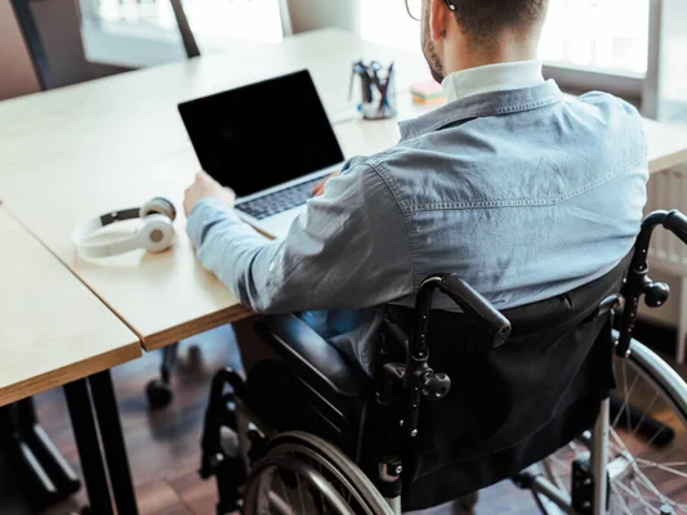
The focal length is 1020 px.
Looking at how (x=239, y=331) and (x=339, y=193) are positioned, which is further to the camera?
(x=239, y=331)

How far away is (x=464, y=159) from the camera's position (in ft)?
4.24

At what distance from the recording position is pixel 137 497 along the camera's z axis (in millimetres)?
2413

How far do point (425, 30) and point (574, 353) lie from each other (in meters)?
0.51

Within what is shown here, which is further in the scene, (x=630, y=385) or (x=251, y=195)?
(x=630, y=385)

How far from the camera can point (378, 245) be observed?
1.30 metres

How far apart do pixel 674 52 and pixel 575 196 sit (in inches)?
54.0

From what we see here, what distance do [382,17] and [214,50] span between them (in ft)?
2.56

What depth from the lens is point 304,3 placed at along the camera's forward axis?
374cm

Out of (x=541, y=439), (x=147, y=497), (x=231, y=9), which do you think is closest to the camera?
(x=541, y=439)

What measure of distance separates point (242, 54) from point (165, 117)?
1.80 ft

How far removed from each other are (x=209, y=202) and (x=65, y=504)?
102 centimetres

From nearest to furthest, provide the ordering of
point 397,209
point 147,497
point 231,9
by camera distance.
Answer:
point 397,209
point 147,497
point 231,9

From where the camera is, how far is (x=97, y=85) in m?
2.93

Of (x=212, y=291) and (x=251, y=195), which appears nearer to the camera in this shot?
(x=212, y=291)

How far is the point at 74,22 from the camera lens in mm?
3025

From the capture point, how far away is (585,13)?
2.77m

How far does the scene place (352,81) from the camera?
252cm

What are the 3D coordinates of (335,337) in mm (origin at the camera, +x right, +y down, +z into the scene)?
(-12, 128, 1611)

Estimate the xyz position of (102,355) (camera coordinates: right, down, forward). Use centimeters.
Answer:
(-35, 14, 150)

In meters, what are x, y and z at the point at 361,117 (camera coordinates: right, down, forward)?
(0.04, -0.34, 2.44)

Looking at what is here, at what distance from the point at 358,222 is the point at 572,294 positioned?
312 mm

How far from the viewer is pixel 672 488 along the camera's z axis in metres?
2.23
